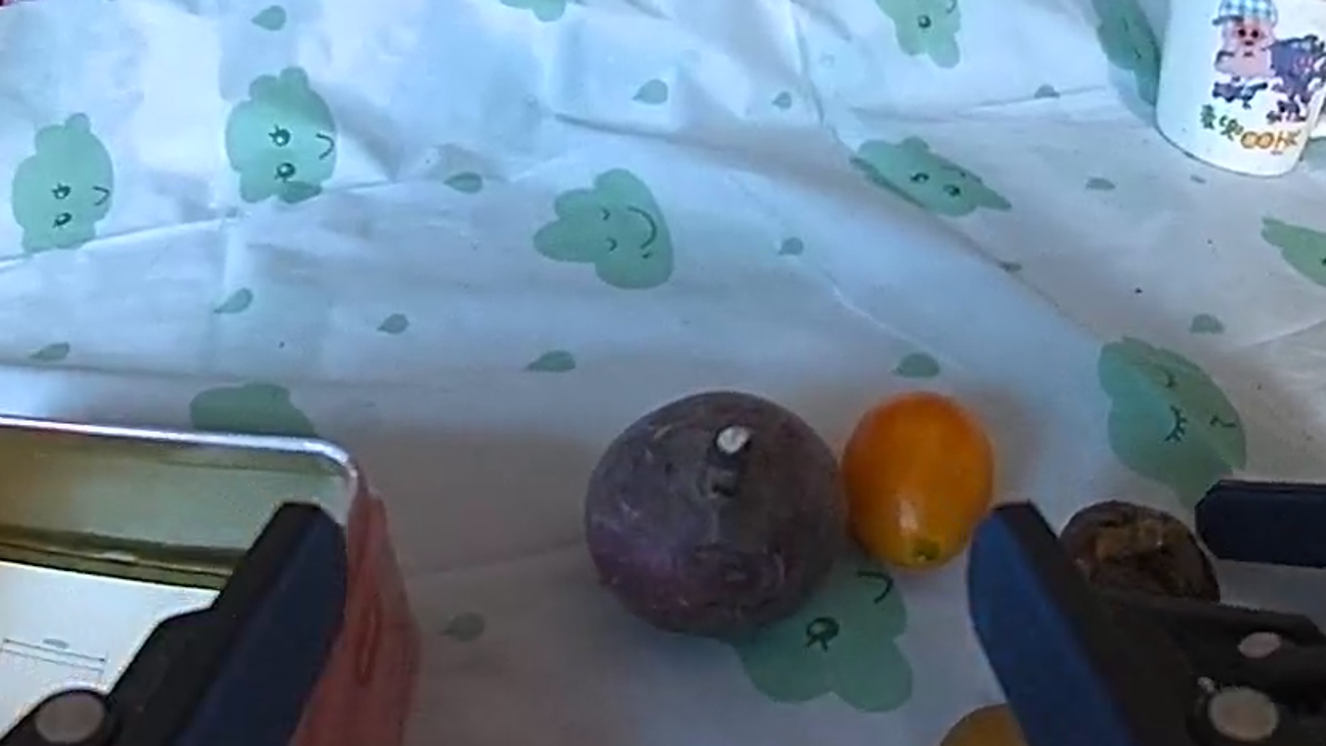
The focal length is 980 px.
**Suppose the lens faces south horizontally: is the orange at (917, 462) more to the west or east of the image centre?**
west

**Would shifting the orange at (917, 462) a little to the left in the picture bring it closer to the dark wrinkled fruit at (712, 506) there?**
yes

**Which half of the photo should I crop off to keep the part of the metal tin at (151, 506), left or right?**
right

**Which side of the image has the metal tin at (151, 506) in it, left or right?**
left

